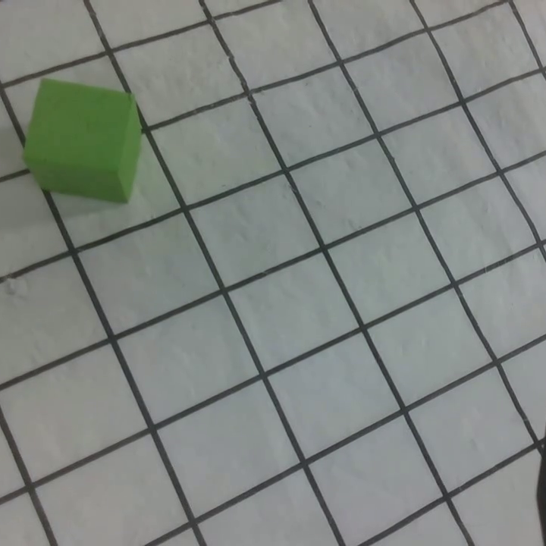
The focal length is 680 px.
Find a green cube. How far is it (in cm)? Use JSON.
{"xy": [81, 152], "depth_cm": 25.7}
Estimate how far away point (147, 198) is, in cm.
29.2
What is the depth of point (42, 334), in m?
0.271
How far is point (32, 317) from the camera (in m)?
0.272
